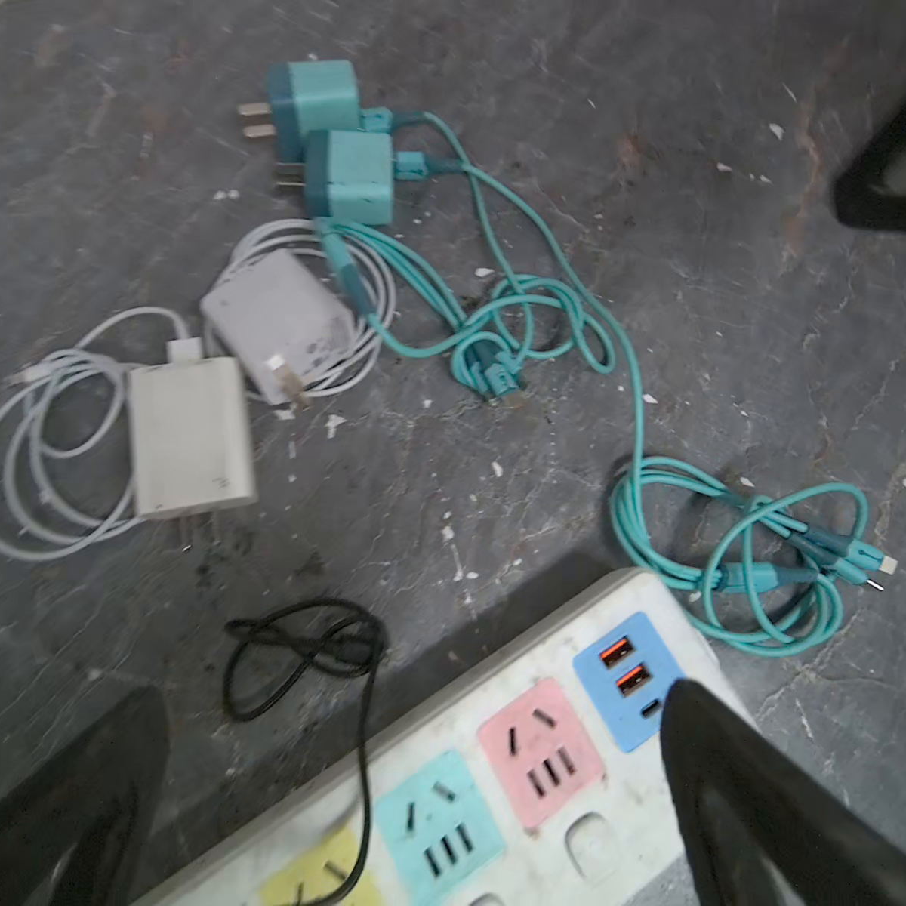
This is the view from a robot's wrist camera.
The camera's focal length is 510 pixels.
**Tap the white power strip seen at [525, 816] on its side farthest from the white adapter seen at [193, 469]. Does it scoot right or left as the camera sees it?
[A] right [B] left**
B

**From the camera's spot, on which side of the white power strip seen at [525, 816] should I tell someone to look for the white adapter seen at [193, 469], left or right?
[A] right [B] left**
B

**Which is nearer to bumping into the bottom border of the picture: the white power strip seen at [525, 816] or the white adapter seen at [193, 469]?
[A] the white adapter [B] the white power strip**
B

